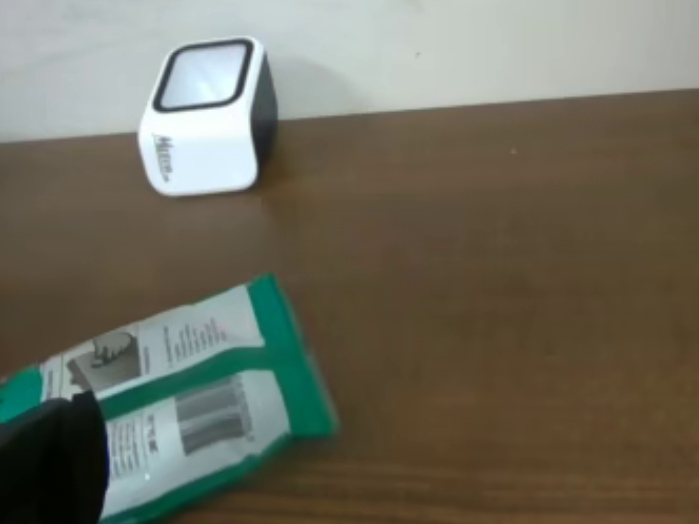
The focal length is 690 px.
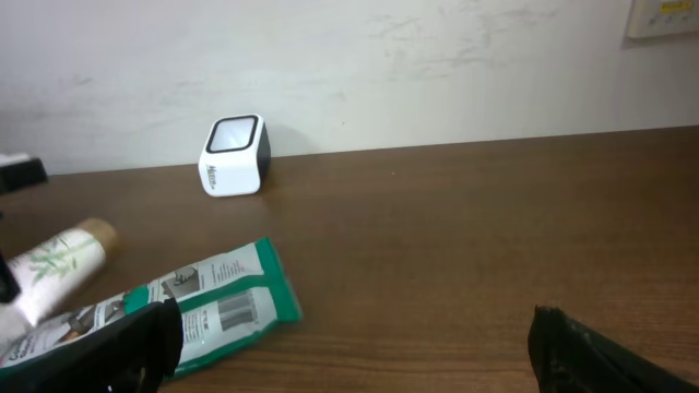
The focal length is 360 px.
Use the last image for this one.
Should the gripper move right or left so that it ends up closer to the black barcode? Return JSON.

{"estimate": "left"}

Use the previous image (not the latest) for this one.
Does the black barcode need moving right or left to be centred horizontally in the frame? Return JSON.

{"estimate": "right"}

